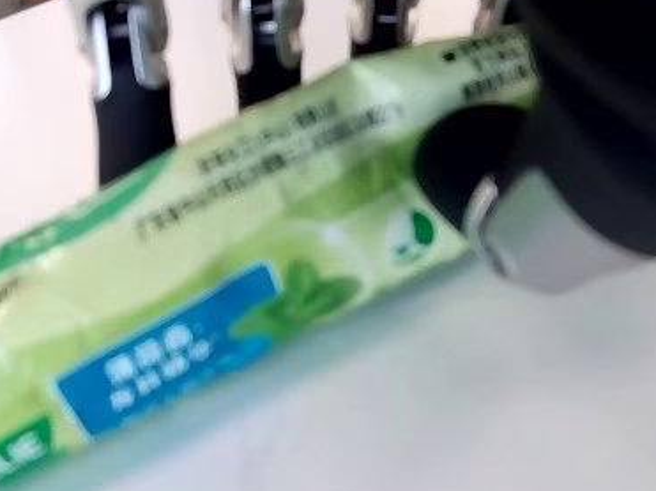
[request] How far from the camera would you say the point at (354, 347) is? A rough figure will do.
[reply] 11 cm.
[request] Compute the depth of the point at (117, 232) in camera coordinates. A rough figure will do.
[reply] 9 cm.
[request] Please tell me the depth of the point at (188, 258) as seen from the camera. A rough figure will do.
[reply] 9 cm.
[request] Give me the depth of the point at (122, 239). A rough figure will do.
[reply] 9 cm.
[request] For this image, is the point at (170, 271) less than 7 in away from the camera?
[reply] Yes.
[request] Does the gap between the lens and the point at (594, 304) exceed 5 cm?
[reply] Yes.
